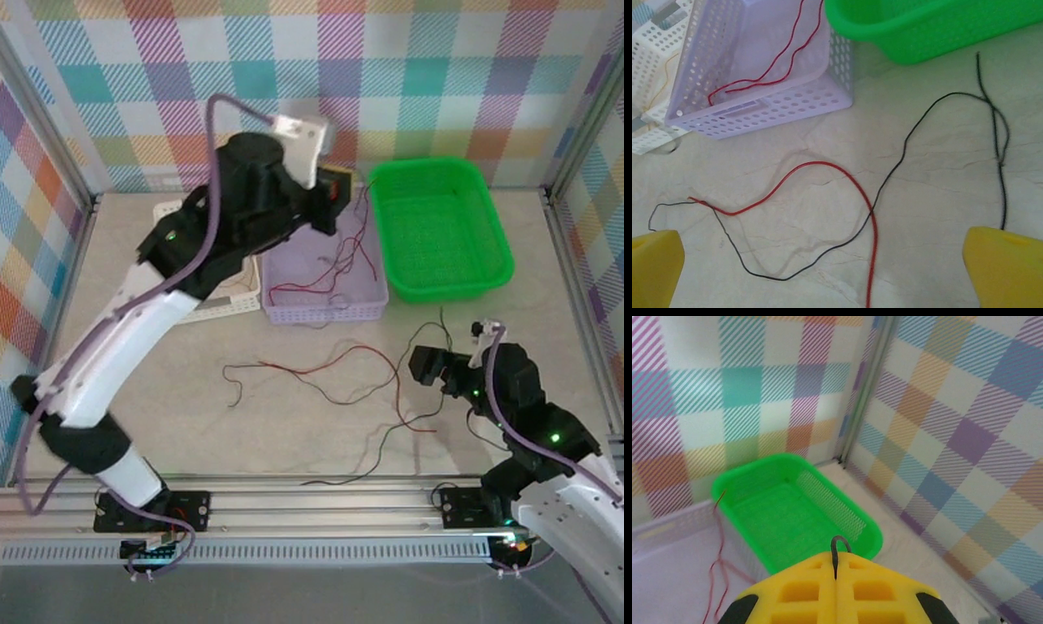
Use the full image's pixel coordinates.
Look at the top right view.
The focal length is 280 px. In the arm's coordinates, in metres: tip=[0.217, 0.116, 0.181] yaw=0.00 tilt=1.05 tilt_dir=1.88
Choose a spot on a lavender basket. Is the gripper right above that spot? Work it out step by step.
Lavender basket: pixel (770, 108)
Going straight down, the gripper lands at: (924, 273)
Gap right in the picture ≈ -0.131 m
Gap up in the picture ≈ 0.178 m
Picture right, in the arm's axes = (cos(yaw), sin(yaw)) = (cos(0.00), sin(0.00)) = (1.000, 0.000)
Picture up, in the arm's axes = (-sin(yaw), cos(yaw)) = (0.000, 1.000)
Move = gap right × picture right + gap up × picture up = -0.131 × (1.000, 0.000) + 0.178 × (0.000, 1.000) = (-0.131, 0.178) m
New position = tip + move = (0.217, 0.116) + (-0.131, 0.178) = (0.086, 0.294) m
Length of the move = √((-0.131)² + 0.178²) = 0.221 m
Lined up (within 0.02 m)? 0.221 ≥ 0.02, so no
